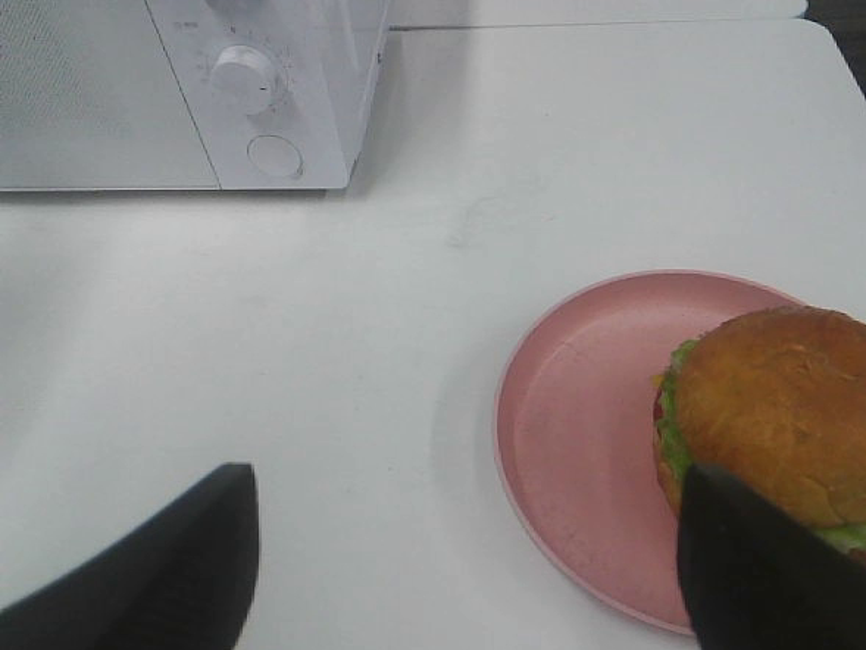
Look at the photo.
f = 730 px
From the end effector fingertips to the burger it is 0.218 metres.
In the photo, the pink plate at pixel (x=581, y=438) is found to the right of the gripper.
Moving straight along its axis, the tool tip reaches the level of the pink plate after 0.245 metres.
